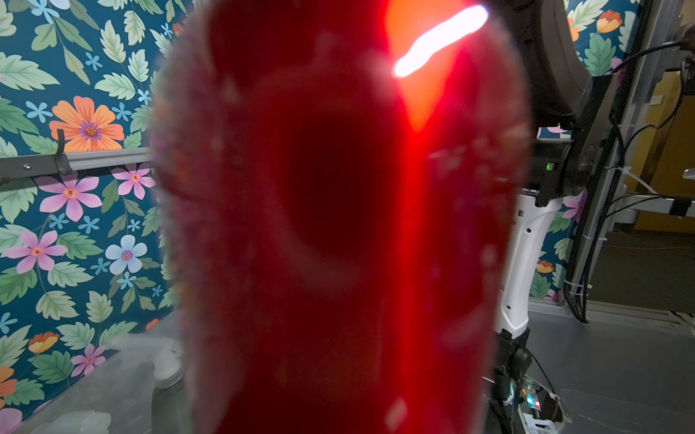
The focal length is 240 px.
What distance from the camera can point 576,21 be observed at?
50.1 centimetres

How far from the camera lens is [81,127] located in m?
0.48

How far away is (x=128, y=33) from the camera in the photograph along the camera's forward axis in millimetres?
526

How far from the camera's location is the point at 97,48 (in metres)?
0.48

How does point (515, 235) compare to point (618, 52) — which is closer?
point (515, 235)

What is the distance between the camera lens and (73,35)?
1.475 feet

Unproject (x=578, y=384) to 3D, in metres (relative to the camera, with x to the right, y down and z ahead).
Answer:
(0.465, 0.298, 0.462)

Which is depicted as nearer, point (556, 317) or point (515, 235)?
point (515, 235)

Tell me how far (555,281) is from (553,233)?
0.443 feet

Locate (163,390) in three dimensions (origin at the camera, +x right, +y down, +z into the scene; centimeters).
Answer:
(-22.2, 20.7, 31.0)

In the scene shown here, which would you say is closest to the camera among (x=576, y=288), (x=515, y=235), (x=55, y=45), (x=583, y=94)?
(x=583, y=94)

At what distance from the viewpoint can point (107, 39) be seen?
49.7cm

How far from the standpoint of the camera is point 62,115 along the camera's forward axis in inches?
17.90

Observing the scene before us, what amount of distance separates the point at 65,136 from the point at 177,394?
498 millimetres

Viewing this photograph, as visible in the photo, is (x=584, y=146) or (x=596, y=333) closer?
(x=584, y=146)

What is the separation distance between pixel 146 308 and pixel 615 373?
1.08 meters

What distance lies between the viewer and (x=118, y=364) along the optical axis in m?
0.51

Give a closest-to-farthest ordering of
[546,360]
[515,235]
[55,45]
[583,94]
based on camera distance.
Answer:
[583,94] < [515,235] < [55,45] < [546,360]

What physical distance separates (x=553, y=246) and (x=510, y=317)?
455 mm

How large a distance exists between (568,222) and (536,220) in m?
0.45

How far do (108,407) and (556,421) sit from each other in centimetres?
77.1

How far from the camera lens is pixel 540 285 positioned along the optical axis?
0.69 m

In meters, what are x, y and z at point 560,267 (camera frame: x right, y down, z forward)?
(0.611, 0.124, 0.657)
